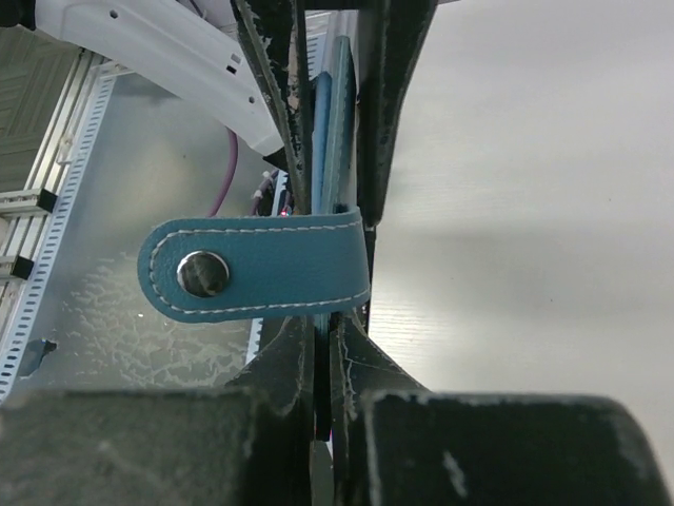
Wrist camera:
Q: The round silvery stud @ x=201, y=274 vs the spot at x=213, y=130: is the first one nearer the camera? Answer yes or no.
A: yes
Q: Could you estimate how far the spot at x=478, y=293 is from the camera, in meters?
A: 0.437 m
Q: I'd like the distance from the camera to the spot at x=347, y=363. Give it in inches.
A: 3.6 in
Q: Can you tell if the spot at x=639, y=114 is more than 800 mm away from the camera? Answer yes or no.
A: no
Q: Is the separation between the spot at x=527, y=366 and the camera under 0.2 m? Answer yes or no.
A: no
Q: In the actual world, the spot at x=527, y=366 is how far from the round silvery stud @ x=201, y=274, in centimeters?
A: 38.0 cm
